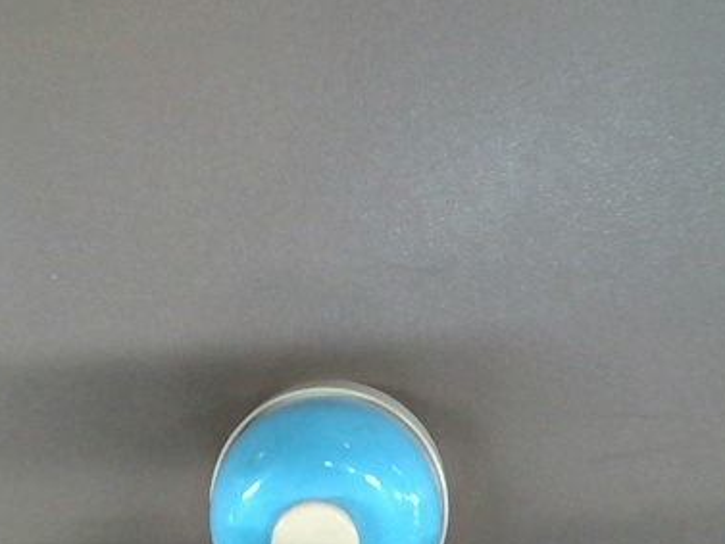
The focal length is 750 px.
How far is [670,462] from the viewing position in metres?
0.201

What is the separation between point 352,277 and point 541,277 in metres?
0.051

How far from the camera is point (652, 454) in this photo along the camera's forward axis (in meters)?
0.201

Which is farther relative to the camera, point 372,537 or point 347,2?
point 347,2

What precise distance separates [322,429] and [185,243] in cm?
6.8

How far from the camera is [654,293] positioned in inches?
7.94

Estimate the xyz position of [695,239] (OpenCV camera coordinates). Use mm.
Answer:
(88, -8, 201)

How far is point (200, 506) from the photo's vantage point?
0.206 metres

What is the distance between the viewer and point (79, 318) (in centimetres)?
20.8

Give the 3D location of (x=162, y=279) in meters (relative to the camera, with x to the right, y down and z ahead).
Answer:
(-0.056, 0.002, 0.207)

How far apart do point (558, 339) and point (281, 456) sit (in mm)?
82

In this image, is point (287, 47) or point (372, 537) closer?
point (372, 537)

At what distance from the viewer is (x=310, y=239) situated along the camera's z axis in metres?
0.206

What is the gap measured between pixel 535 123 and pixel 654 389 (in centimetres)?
7.8

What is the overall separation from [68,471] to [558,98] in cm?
17.2

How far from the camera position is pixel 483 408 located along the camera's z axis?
0.667ft

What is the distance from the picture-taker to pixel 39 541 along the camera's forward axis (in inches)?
8.14

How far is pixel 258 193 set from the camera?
20.7cm

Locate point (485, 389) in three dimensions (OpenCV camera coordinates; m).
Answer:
(0.033, 0.032, 0.203)

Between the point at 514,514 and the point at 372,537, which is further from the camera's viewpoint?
the point at 514,514

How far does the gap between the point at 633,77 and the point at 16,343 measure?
0.610 feet
